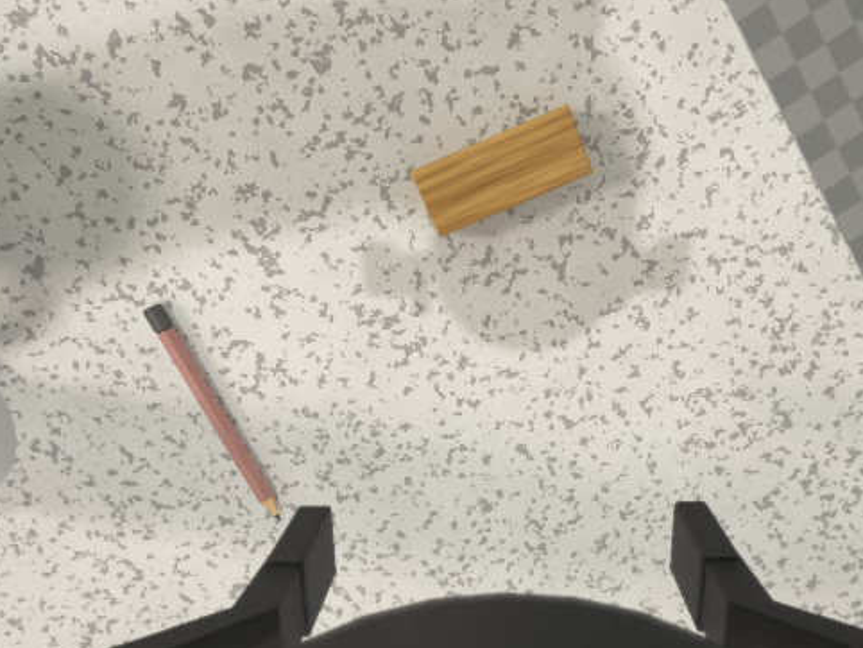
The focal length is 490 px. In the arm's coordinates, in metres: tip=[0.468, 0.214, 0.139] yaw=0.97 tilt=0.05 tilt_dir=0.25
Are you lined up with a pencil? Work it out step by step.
Pencil: pixel (210, 405)
Going straight down, the gripper lands at: (493, 346)
Offset right in the image: about -0.133 m
Offset up in the image: about -0.023 m
Image right, in the arm's axes = (cos(yaw), sin(yaw)) = (cos(0.97), sin(0.97)) = (0.565, 0.825)
Image up, in the arm's axes = (-sin(yaw), cos(yaw)) = (-0.825, 0.565)
Move = offset right * image right + offset up * image up = -0.133 * (0.565, 0.825) + (-0.023) * (-0.825, 0.565) = (-0.056, -0.123) m
Target = tip + move = (0.468, 0.214) + (-0.056, -0.123) = (0.412, 0.091) m
Distance to move = sqrt((-0.056)^2 + (-0.123)^2) = 0.135 m
Lined up (within 0.02 m)? 0.135 >= 0.02, so no
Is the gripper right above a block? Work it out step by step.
Block: pixel (502, 170)
Going straight down, the gripper lands at: (493, 346)
Offset right in the image: about 0.005 m
Offset up in the image: about 0.083 m
Image right, in the arm's axes = (cos(yaw), sin(yaw)) = (cos(0.97), sin(0.97)) = (0.565, 0.825)
Image up, in the arm's axes = (-sin(yaw), cos(yaw)) = (-0.825, 0.565)
Move = offset right * image right + offset up * image up = 0.005 * (0.565, 0.825) + 0.083 * (-0.825, 0.565) = (-0.066, 0.051) m
Target = tip + move = (0.468, 0.214) + (-0.066, 0.051) = (0.402, 0.265) m
Distance to move = sqrt((-0.066)^2 + 0.051^2) = 0.083 m
Lined up (within 0.02 m)? 0.083 >= 0.02, so no
